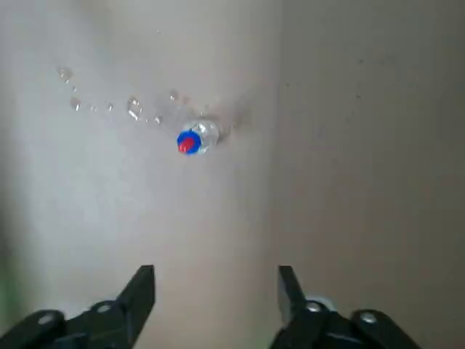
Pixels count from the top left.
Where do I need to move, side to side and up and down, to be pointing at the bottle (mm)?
43 millimetres left / 82 millimetres up
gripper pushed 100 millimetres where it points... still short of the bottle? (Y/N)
Y
